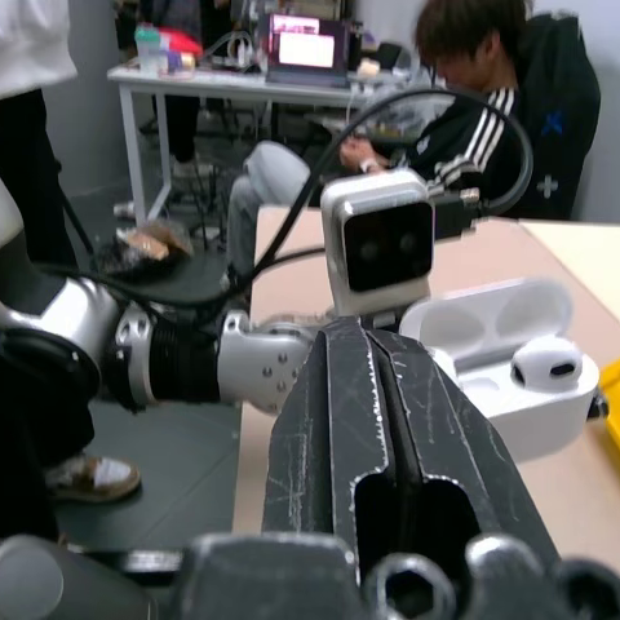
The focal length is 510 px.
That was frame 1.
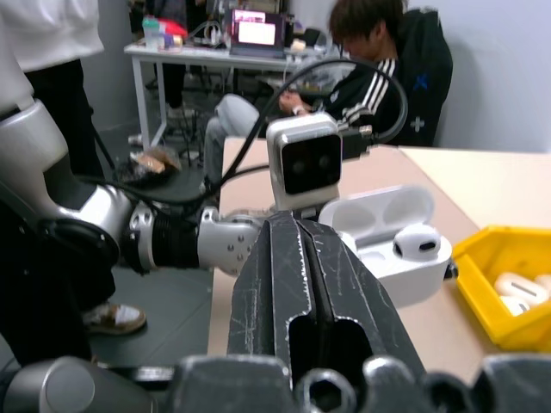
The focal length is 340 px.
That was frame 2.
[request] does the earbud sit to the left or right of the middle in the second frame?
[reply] Right
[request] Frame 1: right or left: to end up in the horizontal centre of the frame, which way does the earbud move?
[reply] Left
